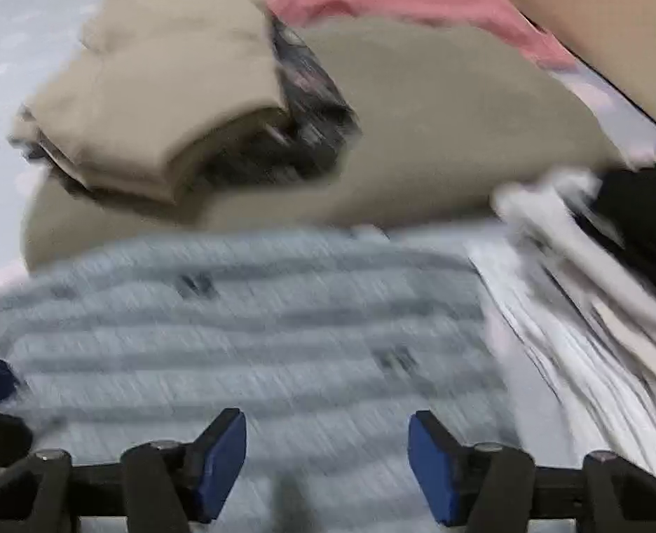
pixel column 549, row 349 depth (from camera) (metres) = 0.323
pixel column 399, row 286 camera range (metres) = 0.248
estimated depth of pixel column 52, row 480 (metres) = 0.074
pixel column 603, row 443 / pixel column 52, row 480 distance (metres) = 0.290
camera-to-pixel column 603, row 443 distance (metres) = 0.265
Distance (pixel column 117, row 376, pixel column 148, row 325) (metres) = 0.028
